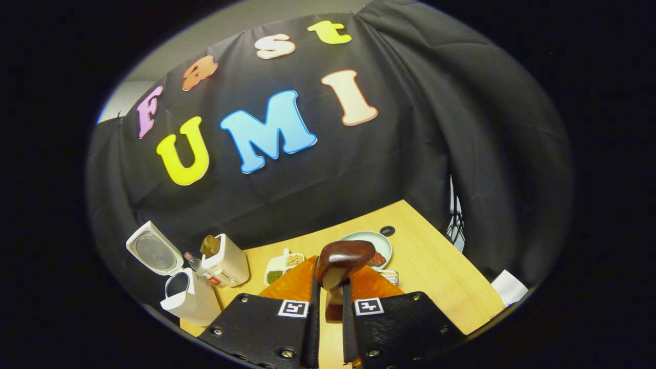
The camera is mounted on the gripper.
1. which one is more distant the point at x=341, y=78 or the point at x=435, y=257
The point at x=341, y=78 lies farther out.
2. farther from camera: the point at x=228, y=218 or the point at x=238, y=289?
the point at x=228, y=218
3. quick q: the point at x=356, y=193 under 32 cm from the cam? Answer yes or no.
No.
4. How far back from the lens is the point at x=202, y=111 (cm)?
Close to 47.4 cm.
5. Give me the direct distance from the point at x=356, y=193 to the point at x=202, y=111. Answer in cm.
Looks like 82.2 cm.
6. I want to know how far the point at x=191, y=143 is from the camera. Answer in cm.
Looks like 50.0 cm.
